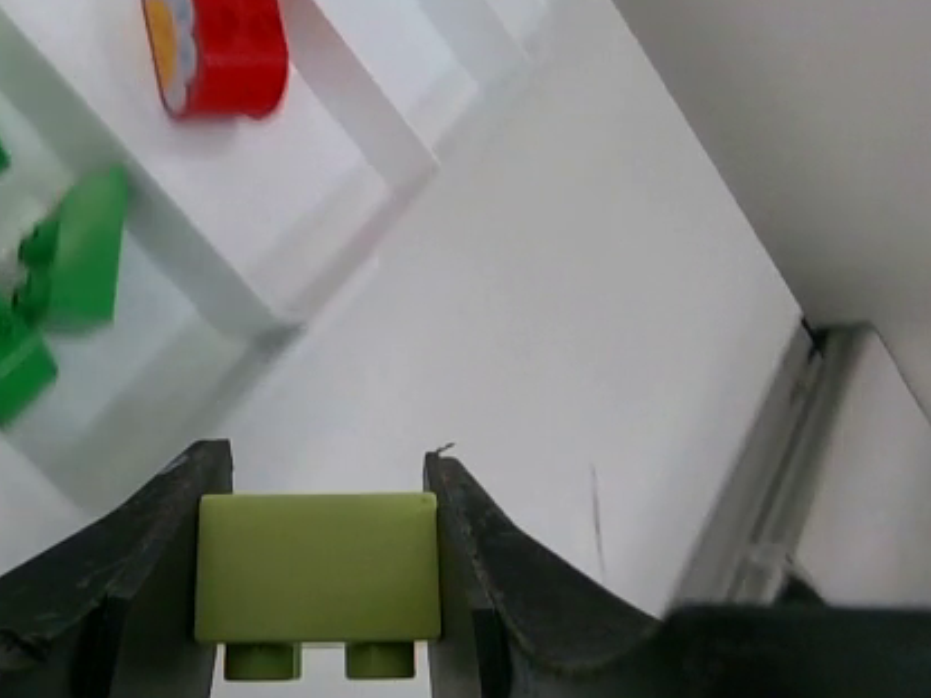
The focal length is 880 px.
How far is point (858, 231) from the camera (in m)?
0.54
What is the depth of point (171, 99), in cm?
30.6
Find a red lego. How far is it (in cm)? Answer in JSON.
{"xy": [222, 27], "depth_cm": 28.8}
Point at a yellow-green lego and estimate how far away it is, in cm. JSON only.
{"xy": [318, 578], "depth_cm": 11.4}
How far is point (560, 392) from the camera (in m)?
0.42
